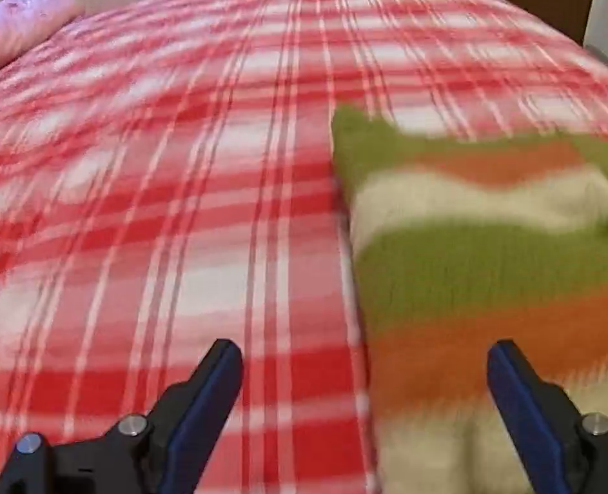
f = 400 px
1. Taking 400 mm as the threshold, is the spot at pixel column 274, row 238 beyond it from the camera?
No.
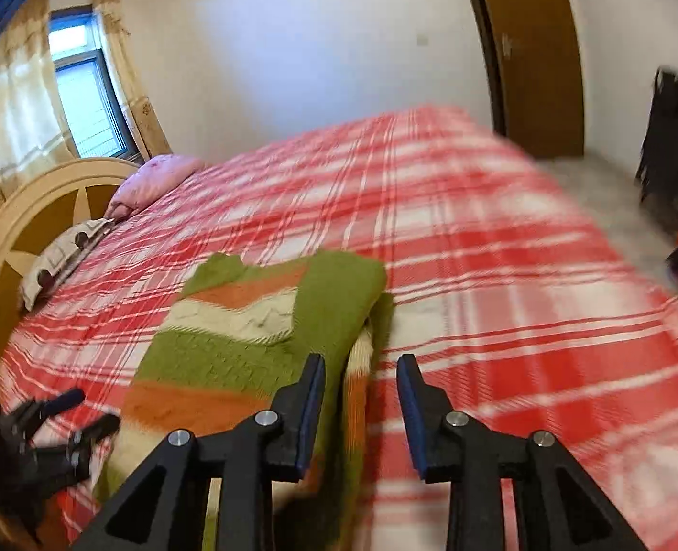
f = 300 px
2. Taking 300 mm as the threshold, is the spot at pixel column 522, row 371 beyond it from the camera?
No.
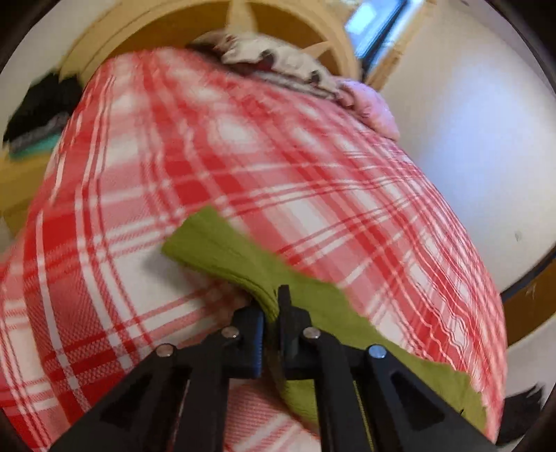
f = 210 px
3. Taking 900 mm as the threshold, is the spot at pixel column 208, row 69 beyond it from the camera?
No.
